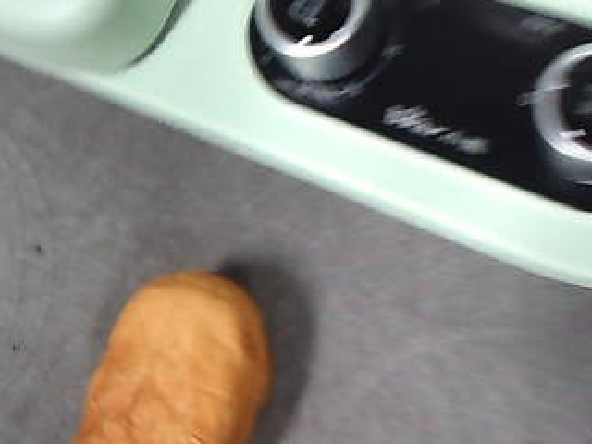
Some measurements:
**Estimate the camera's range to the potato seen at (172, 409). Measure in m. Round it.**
Its depth is about 0.26 m.

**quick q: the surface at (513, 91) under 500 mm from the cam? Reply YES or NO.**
YES

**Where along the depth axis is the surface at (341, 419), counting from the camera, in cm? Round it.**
29 cm.

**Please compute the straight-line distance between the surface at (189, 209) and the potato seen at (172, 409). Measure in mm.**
Around 89 mm.

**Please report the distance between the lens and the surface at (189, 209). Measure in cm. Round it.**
32 cm from the camera.

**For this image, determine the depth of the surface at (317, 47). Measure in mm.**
About 237 mm.

